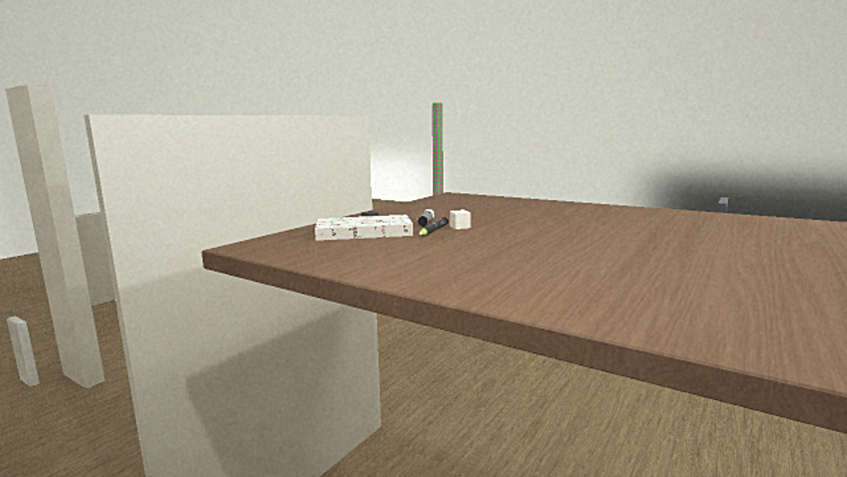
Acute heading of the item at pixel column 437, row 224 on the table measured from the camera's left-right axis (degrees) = 67
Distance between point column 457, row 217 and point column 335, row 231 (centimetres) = 21.4
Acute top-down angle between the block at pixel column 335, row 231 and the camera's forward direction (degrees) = 81
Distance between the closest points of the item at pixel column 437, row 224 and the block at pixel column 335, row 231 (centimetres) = 1.2
